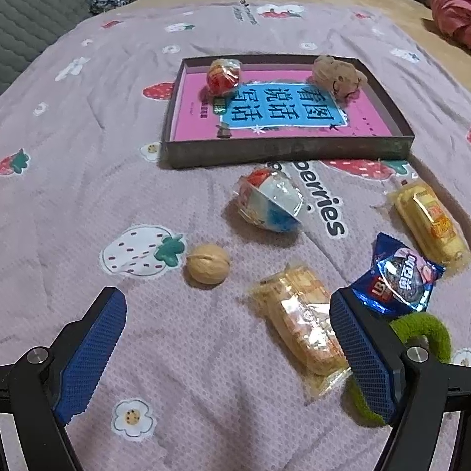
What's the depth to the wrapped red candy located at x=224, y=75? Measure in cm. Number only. 39.9
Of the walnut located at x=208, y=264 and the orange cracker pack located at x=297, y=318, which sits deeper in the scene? walnut
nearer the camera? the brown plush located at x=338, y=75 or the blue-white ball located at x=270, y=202 blue-white ball
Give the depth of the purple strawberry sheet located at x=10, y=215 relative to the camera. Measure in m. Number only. 0.293
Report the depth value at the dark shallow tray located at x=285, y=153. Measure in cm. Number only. 34.7
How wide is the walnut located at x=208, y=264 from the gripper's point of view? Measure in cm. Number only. 3.7
